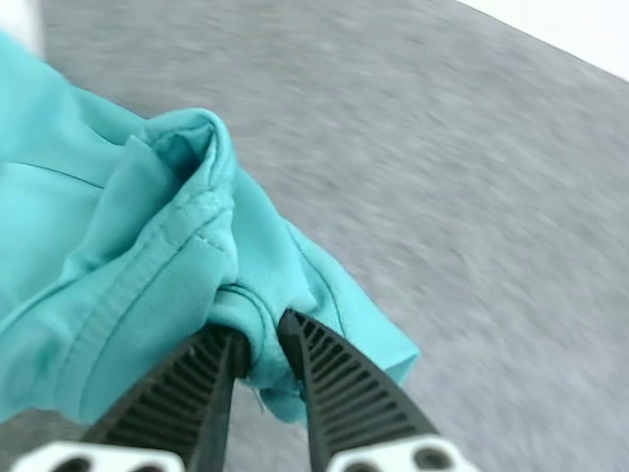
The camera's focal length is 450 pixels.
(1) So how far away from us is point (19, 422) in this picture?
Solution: Roughly 0.22 m from the viewpoint.
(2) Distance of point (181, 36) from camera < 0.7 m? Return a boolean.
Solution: true
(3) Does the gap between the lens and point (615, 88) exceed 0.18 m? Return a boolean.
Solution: true
